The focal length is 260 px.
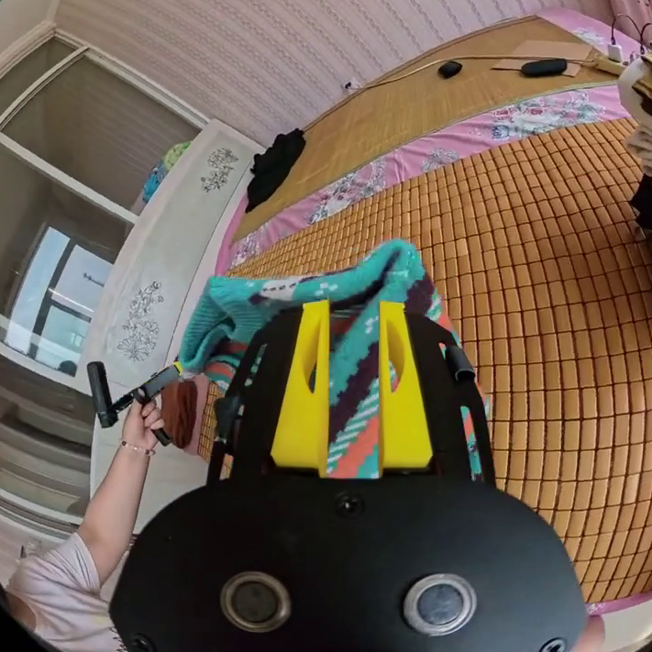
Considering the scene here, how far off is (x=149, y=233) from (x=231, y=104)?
1090mm

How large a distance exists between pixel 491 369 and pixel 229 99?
6.960 feet

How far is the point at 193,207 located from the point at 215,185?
0.759ft

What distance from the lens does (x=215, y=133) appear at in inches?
57.12

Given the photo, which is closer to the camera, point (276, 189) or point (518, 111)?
point (518, 111)

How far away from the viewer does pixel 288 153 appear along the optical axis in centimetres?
131.4

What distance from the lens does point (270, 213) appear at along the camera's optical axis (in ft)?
3.982

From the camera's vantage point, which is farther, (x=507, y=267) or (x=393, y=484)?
(x=507, y=267)

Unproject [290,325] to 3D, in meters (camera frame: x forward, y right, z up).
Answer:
(0.102, -0.014, 0.000)

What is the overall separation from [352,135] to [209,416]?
52.01 inches

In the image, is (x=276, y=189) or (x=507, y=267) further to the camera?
(x=276, y=189)

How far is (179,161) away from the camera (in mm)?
1311

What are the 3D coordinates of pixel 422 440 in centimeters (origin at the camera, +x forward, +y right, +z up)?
(6.3, 2.5, -3.1)

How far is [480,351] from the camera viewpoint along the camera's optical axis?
0.358m

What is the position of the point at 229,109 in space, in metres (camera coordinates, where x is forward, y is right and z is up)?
(1.379, -0.742, 1.523)

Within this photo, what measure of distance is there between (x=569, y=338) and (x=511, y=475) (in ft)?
0.691

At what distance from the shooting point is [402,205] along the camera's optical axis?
1.923ft

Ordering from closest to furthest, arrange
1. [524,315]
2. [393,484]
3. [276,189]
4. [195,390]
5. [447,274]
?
[393,484], [524,315], [447,274], [195,390], [276,189]

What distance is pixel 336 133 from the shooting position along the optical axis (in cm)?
108.3

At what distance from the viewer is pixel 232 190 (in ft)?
5.067

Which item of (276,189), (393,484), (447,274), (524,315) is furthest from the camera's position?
(276,189)

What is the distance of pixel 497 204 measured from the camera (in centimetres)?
40.3

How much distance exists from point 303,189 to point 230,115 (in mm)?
1173
